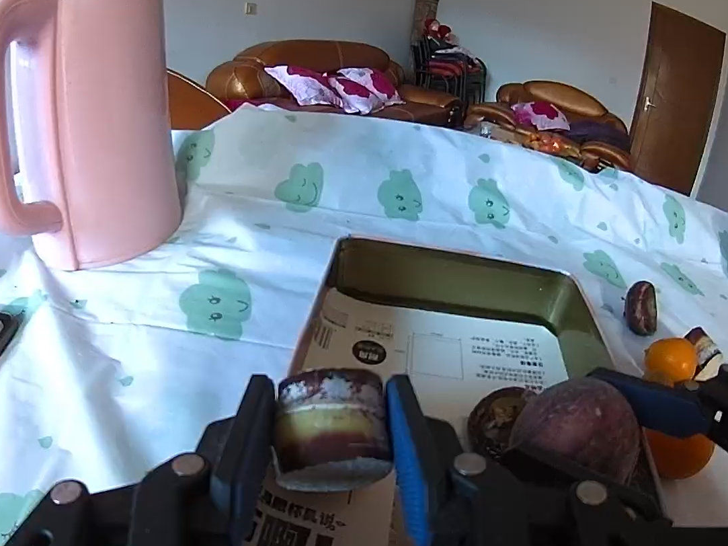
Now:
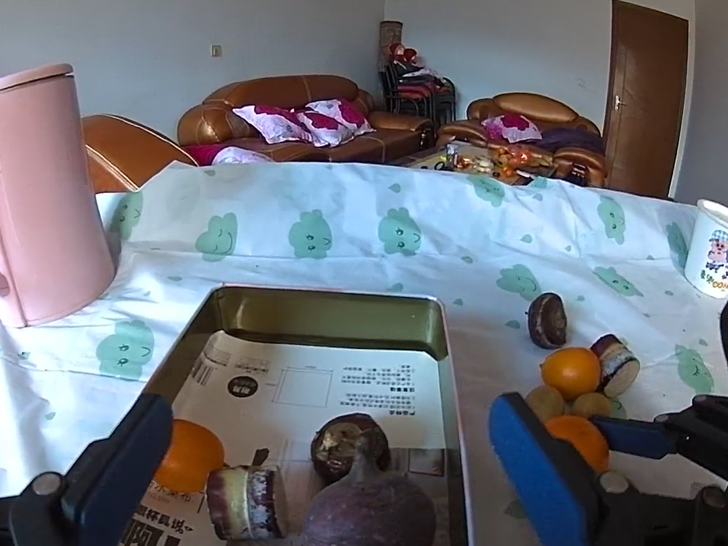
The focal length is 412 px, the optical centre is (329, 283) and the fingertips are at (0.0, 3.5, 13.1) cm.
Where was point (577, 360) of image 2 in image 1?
[679, 347]
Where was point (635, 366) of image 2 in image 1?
[719, 360]
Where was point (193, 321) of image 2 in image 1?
[327, 273]
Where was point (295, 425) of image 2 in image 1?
[435, 398]
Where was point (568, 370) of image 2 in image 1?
[671, 357]
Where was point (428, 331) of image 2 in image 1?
[554, 306]
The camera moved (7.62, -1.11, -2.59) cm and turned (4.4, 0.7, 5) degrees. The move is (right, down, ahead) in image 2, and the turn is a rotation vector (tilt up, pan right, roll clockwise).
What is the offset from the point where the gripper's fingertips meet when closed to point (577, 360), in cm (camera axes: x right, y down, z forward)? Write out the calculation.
Match in image 1: (679, 347)
Lens distortion: too large to triangulate
Depth ≈ 22.0 cm
Right of the camera ≈ 15.4 cm
Down from the camera ≈ 4.8 cm
Offset = (right, down, depth) - fingertips = (15.4, 4.8, 22.0) - (0.0, 3.5, 13.1) = (15.4, 1.3, 8.9) cm
Between the fingers? no
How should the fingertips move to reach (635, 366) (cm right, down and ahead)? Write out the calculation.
Match in image 1: (719, 360)
Lens distortion: too large to triangulate
Depth ≈ 21.5 cm
Right of the camera ≈ 20.4 cm
Down from the camera ≈ 5.6 cm
Offset = (right, down, depth) - fingertips = (20.4, 5.6, 21.5) - (0.0, 3.5, 13.1) = (20.4, 2.1, 8.4) cm
Between the fingers? no
